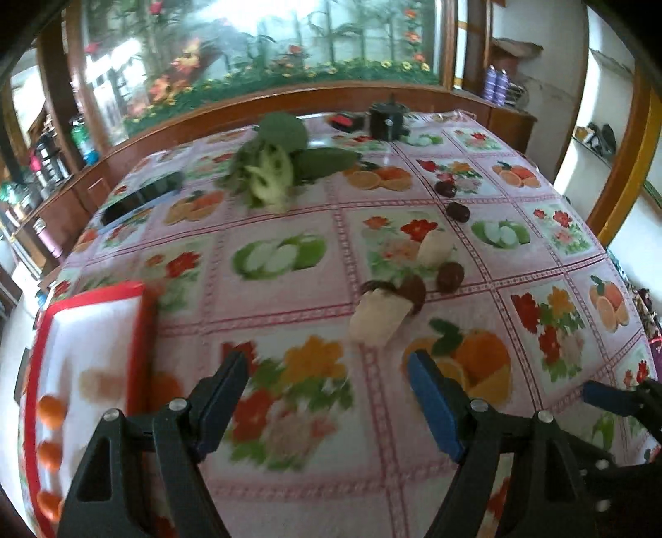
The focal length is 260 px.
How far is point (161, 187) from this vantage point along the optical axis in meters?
0.32

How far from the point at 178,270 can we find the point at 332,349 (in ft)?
0.56

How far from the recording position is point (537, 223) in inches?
9.22

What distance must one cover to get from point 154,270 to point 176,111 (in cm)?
109.9

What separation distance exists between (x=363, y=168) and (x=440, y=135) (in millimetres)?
213

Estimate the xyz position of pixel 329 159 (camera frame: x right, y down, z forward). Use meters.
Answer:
(0.002, -0.166, 0.307)

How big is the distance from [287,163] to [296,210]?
0.06 m

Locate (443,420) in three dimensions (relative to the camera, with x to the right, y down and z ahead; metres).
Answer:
(0.039, 0.045, 0.070)

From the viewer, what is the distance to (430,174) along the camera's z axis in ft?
0.98

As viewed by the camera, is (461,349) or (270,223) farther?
(270,223)

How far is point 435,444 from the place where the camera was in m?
0.12

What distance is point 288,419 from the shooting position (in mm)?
141

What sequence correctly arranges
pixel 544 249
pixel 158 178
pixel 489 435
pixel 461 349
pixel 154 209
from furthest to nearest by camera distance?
pixel 158 178, pixel 154 209, pixel 544 249, pixel 461 349, pixel 489 435

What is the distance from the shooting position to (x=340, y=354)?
0.17 m

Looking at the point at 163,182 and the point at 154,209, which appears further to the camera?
the point at 163,182

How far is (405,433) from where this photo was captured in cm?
13.1

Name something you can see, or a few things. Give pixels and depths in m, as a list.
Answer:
- red-rimmed white tray (137, 331): 0.149 m
- cucumber (326, 164): 0.303 m

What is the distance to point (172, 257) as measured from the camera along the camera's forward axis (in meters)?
0.23
